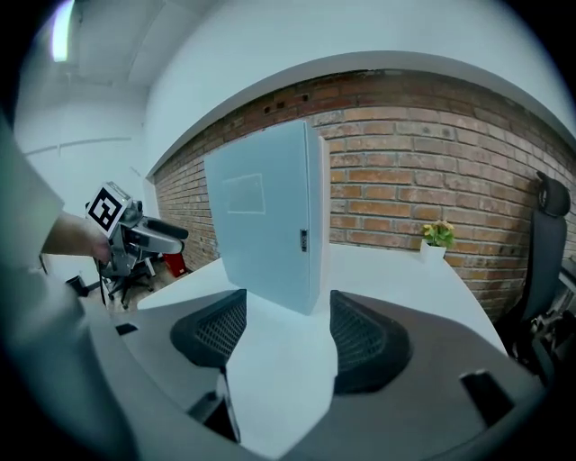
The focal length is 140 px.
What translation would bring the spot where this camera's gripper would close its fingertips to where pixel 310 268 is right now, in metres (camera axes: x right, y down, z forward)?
(0.040, 0.014, 0.099)

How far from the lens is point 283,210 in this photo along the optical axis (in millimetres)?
191

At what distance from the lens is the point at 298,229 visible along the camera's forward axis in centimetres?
18.8

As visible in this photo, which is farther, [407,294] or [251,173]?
[407,294]

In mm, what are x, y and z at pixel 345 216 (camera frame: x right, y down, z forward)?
(221, -35, 511)

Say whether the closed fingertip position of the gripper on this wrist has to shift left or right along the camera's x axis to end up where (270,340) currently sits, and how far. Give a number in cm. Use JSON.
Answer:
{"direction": "left", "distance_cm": 2.4}

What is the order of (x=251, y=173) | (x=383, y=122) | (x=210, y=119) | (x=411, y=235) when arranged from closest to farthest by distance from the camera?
(x=251, y=173) < (x=383, y=122) < (x=411, y=235) < (x=210, y=119)

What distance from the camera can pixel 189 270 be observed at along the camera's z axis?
1.533m

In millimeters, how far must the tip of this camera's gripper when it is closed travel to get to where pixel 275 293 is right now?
172

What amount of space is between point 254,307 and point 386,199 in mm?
528

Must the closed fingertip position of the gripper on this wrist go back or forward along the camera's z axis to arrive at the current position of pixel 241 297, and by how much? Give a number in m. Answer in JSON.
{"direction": "back", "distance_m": 0.019}

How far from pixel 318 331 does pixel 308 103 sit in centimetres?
73.7

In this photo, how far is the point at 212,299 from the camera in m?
0.068

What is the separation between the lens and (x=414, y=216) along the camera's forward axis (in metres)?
0.387

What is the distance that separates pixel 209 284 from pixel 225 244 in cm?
15.2

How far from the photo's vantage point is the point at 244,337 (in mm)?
193

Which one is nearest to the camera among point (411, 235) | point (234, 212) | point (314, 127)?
point (234, 212)

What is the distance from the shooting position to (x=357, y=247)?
511 millimetres

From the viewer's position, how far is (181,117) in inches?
25.79

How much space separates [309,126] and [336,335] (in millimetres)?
220

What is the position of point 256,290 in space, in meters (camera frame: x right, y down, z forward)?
(-0.074, 0.147, 0.286)

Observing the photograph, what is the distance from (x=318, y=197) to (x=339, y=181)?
0.349 meters

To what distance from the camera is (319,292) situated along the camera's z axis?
0.276m

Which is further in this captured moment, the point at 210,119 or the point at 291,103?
the point at 210,119

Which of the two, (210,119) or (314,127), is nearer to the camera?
(314,127)

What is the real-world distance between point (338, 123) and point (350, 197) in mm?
288

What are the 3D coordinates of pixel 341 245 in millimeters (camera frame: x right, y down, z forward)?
(220, 83, 543)
